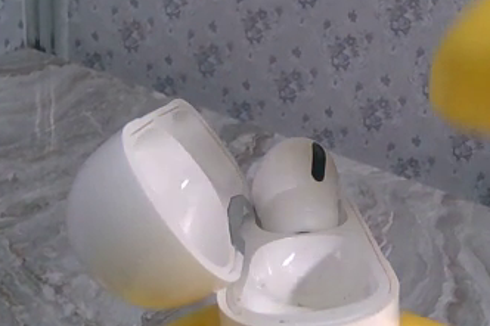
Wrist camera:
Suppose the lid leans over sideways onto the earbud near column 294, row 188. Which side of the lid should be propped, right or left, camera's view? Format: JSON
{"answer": "right"}
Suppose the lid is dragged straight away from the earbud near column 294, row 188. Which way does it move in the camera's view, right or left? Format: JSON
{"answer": "left"}
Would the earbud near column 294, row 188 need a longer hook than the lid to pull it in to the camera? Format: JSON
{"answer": "yes"}
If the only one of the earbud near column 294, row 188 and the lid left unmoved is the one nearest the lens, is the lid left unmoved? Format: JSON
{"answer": "yes"}
